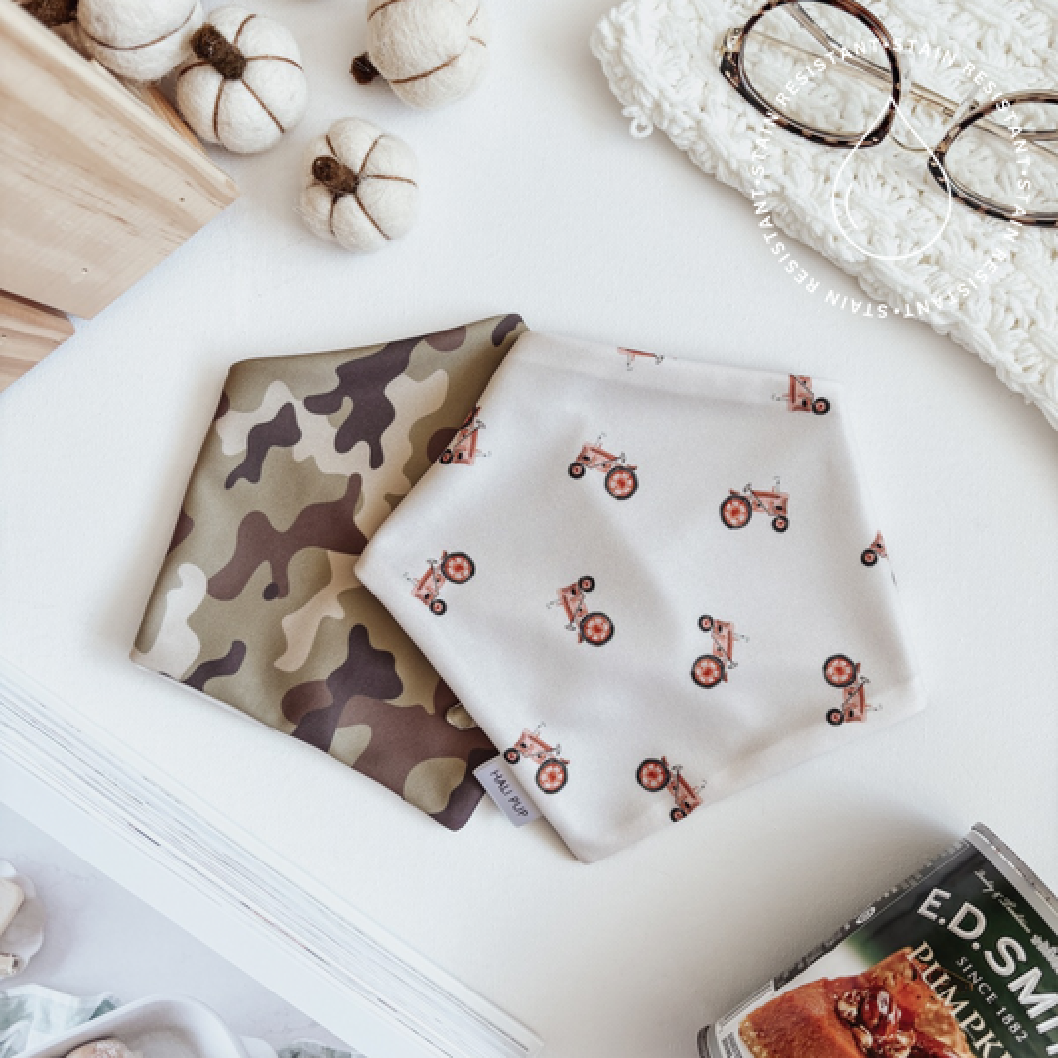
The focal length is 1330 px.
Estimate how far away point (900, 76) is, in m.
0.428
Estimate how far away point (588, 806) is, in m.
0.466
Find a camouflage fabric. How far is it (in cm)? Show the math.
Location: (306, 550)
Opposite edges: (318, 745), (330, 356)
Size in pixels = √((330 - 318)² + (745 - 356)²) = 389 px
Physical size ≈ 13.7 cm
Depth = focal length × physical size / size in pixels = 1330 × 13.7 / 389 = 46.8 cm
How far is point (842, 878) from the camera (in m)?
0.467
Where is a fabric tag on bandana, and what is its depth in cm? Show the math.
Location: (507, 793)
Opposite edges: (485, 763), (530, 822)
Size in pixels = √((530 - 485)² + (822 - 763)²) = 74 px
Physical size ≈ 2.6 cm
Depth = focal length × physical size / size in pixels = 1330 × 2.6 / 74 = 46.7 cm
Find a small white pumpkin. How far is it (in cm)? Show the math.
Location: (360, 185)
Opposite edges: (350, 118), (368, 249)
Size in pixels = √((368 - 350)² + (249 - 118)²) = 132 px
Physical size ≈ 4.4 cm
Depth = focal length × physical size / size in pixels = 1330 × 4.4 / 132 = 44.3 cm
